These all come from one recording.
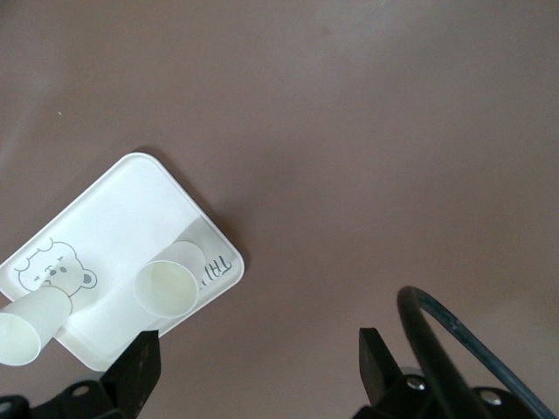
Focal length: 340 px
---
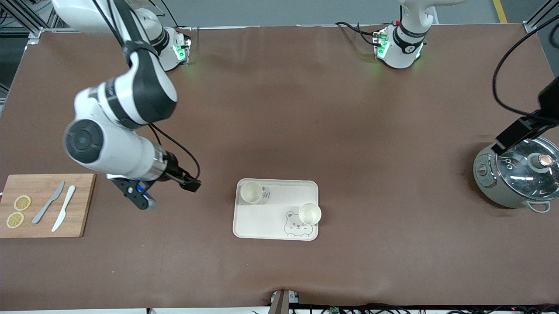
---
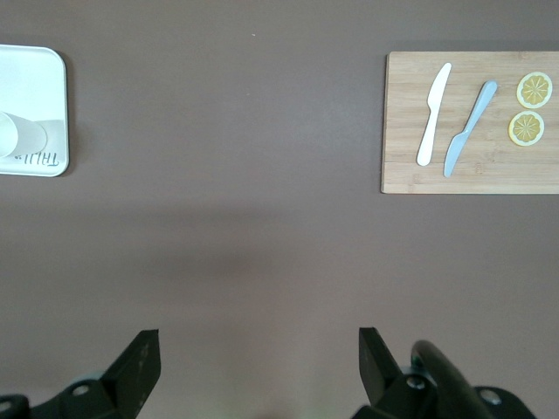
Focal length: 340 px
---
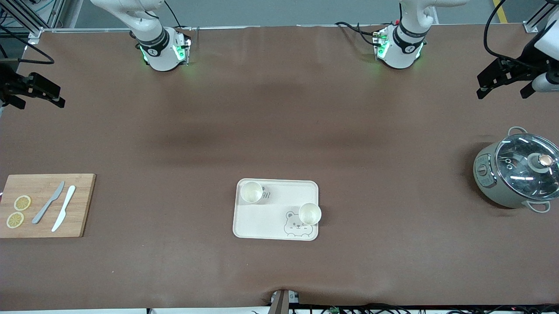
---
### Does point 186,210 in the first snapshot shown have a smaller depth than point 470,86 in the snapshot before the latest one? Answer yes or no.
yes

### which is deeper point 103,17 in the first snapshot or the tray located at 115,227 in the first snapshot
tray located at 115,227 in the first snapshot

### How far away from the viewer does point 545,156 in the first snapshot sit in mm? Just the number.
418

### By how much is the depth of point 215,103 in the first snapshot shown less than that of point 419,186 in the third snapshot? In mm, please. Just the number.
188

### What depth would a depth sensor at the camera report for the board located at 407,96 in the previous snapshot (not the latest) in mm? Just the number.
575

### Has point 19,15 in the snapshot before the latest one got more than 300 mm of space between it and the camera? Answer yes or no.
yes

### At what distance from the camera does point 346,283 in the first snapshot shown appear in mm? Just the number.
475

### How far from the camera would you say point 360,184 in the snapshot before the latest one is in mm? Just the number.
608

